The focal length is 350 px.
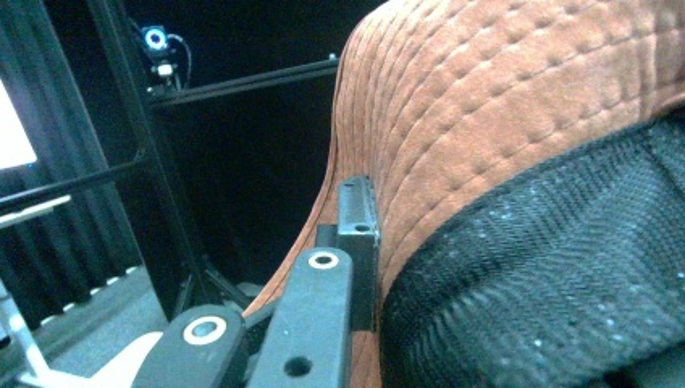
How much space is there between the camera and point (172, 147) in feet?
4.44

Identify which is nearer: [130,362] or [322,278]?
[322,278]

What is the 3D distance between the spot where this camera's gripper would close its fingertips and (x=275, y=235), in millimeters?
1353

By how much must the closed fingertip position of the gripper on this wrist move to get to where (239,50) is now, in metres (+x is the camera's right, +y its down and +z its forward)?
(-0.375, -0.517, 1.128)

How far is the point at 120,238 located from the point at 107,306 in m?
0.44

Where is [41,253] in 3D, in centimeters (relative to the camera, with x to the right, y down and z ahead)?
(-158.2, 30.7, 182.5)

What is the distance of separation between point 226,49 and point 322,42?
362mm

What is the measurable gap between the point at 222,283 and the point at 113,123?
0.72 m

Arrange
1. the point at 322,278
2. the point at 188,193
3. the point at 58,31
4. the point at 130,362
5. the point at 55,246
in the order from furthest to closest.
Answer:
the point at 55,246, the point at 188,193, the point at 58,31, the point at 130,362, the point at 322,278

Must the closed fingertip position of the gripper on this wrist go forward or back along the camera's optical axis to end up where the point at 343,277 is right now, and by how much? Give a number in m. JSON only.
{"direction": "back", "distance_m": 0.041}

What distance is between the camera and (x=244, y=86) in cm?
114.1

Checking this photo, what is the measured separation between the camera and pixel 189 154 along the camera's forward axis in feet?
4.59

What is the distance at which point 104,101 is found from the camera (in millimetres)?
1224

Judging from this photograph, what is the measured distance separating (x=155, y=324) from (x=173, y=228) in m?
0.61

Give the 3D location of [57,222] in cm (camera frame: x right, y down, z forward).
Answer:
(-155.0, 15.1, 189.0)

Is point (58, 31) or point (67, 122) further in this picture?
point (67, 122)

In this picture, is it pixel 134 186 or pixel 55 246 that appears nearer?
pixel 134 186

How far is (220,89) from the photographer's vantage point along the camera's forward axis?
1176 millimetres

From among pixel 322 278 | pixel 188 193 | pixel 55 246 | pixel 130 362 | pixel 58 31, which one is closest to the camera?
pixel 322 278

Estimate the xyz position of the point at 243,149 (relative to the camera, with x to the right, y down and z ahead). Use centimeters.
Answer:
(-37.9, -17.2, 133.8)

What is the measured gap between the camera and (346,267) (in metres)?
0.07

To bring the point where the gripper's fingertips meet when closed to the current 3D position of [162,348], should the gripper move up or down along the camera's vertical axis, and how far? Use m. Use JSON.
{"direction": "down", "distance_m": 0.018}

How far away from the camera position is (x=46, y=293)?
72.52 inches

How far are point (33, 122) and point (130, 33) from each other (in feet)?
3.49

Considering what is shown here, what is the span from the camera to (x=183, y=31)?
125.9 centimetres

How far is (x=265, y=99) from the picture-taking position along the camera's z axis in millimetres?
1235

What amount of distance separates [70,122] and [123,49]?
1075 millimetres
